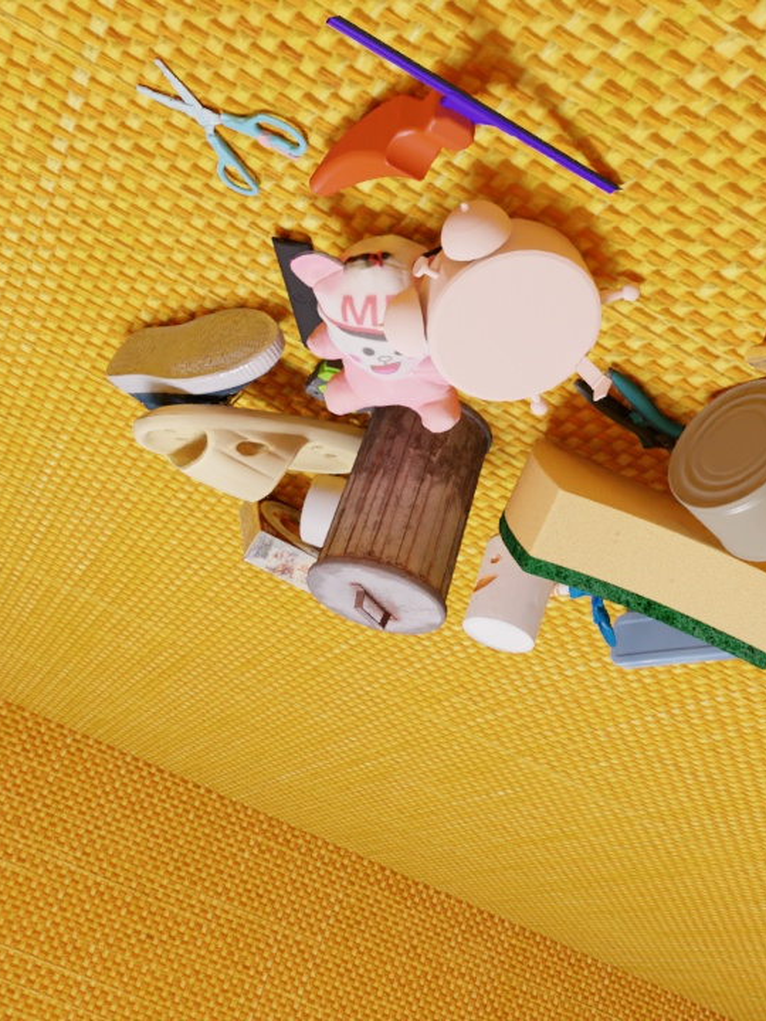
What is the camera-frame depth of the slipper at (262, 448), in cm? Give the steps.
Edge pixels: (133, 435), (352, 467)
Actual size across the line of sight: about 21.4 cm
Size in pixels = sqrt((352 - 133)^2 + (467 - 435)^2) = 221 px
Focal length: about 1300 px
Depth = focal length * actual size / size in pixels = 1300 * 21.4 / 221 = 125.9 cm
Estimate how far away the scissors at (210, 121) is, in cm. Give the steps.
Edge pixels: (143, 85), (288, 157)
Actual size across the line of sight: about 12.2 cm
Size in pixels = sqrt((288 - 143)^2 + (157 - 85)^2) = 162 px
Depth = focal length * actual size / size in pixels = 1300 * 12.2 / 162 = 97.9 cm
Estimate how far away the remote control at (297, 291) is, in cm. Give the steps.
Edge pixels: (274, 236), (305, 346)
Actual size across the line of sight: about 9.8 cm
Size in pixels = sqrt((305 - 274)^2 + (346 - 236)^2) = 114 px
Depth = focal length * actual size / size in pixels = 1300 * 9.8 / 114 = 111.8 cm
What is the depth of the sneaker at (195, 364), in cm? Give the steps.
Edge pixels: (111, 382), (284, 341)
Actual size across the line of sight: about 16.8 cm
Size in pixels = sqrt((284 - 111)^2 + (382 - 341)^2) = 178 px
Depth = focal length * actual size / size in pixels = 1300 * 16.8 / 178 = 122.7 cm
